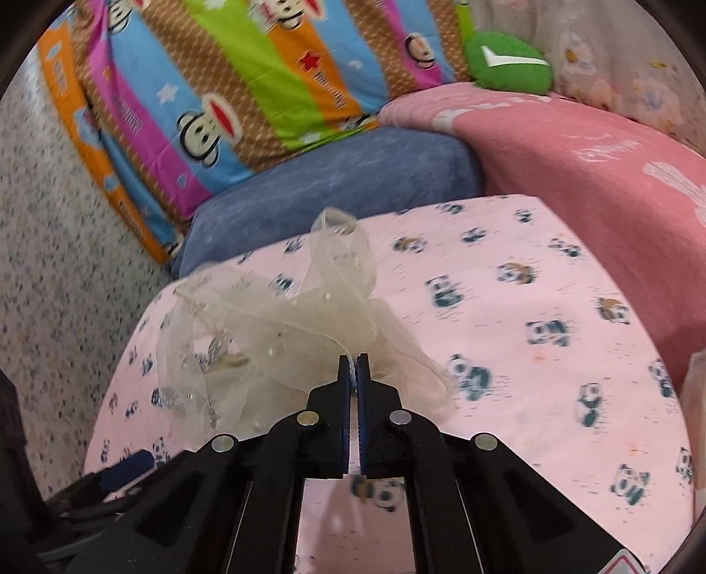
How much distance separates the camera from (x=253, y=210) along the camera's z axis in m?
0.51

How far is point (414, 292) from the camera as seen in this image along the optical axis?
0.24 metres

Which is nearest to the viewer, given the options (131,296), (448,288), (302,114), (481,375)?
(481,375)

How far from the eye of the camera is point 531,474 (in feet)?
0.16

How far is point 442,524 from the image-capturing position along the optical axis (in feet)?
0.13

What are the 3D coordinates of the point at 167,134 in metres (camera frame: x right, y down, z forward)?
(-0.525, -0.457, 0.530)

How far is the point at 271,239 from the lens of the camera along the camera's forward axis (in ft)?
1.59

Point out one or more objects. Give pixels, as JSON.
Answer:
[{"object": "pink-covered sofa", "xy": [574, 168]}]

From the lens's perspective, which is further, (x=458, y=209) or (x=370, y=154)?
(x=370, y=154)

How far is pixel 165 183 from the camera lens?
0.62m

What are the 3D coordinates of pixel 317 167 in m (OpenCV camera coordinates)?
(-0.094, -0.331, 0.642)

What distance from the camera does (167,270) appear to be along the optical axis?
0.73 m

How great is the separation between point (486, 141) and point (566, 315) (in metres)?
0.45

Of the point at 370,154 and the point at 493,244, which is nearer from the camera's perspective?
the point at 493,244

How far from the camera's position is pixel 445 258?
10.03 inches

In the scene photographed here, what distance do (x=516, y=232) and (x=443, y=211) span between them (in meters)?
0.10

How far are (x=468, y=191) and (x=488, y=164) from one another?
0.10 metres

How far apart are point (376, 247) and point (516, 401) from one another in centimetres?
20.9
